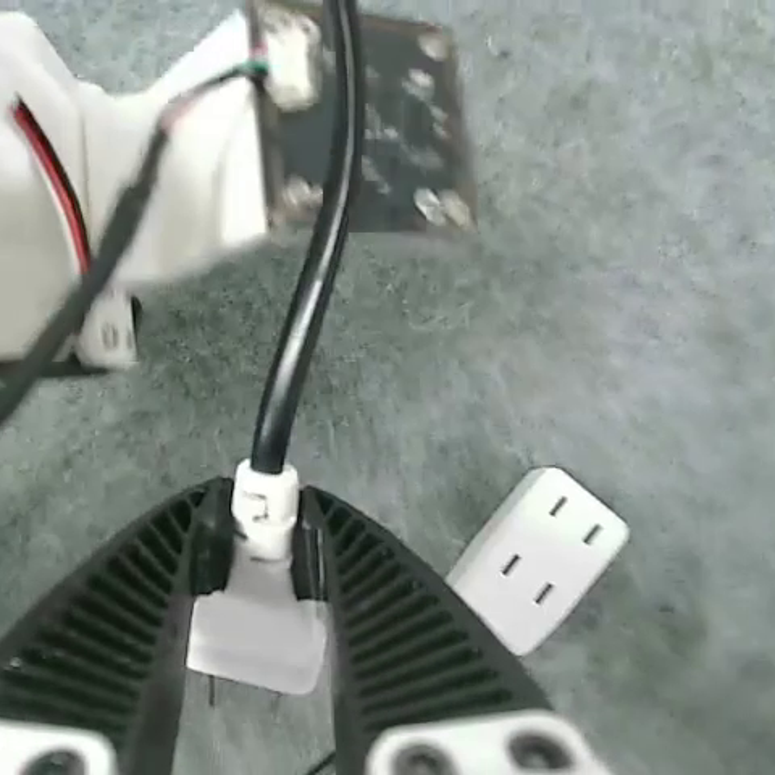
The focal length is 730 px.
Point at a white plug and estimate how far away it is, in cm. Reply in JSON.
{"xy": [552, 536], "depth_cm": 22.8}
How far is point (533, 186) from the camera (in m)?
0.259
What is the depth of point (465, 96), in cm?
27.2
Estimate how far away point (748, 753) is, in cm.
22.0
